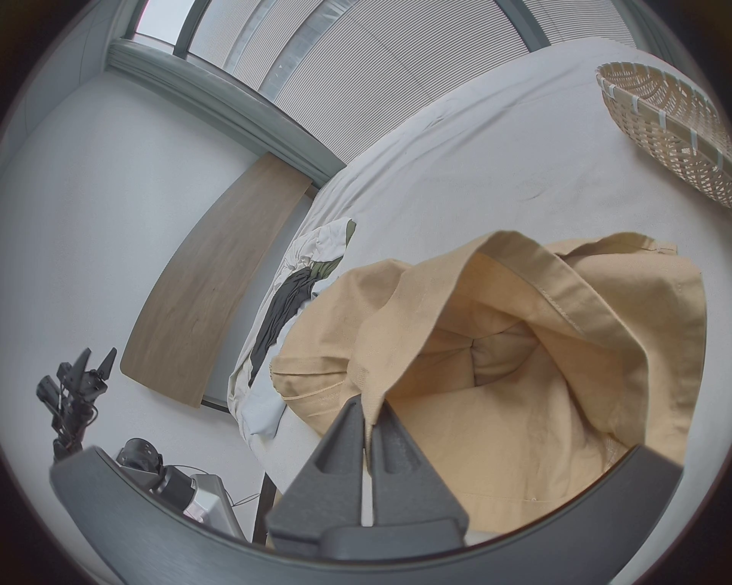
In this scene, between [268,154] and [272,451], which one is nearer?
[272,451]

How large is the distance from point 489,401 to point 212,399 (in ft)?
3.287

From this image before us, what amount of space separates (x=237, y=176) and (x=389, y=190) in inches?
44.79

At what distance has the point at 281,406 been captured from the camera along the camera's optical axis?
335 millimetres

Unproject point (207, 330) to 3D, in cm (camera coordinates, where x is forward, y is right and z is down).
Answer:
(71.2, -68.8, 16.1)

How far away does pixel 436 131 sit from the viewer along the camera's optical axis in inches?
17.52

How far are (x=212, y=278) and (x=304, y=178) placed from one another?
0.921 m

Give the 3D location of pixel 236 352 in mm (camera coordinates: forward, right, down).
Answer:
(797, -594, 275)

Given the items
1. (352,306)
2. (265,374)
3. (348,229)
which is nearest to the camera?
(352,306)

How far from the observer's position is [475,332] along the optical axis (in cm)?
14.0

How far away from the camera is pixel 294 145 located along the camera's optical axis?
1.029 metres

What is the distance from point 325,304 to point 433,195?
10.58 inches

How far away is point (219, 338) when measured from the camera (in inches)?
29.16

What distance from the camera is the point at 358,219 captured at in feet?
1.688

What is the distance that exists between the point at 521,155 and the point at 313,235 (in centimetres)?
54.2

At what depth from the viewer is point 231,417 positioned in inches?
28.03

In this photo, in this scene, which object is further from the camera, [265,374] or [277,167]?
[277,167]

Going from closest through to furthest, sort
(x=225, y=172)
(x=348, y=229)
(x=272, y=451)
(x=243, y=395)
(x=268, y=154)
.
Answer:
(x=272, y=451)
(x=348, y=229)
(x=243, y=395)
(x=225, y=172)
(x=268, y=154)

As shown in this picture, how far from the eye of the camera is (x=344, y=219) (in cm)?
54.4

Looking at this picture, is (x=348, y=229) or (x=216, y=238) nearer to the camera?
(x=348, y=229)

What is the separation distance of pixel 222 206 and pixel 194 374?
831 mm

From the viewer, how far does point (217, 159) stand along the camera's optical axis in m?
0.918

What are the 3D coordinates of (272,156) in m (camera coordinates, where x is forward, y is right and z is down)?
(1.112, -0.632, -0.934)
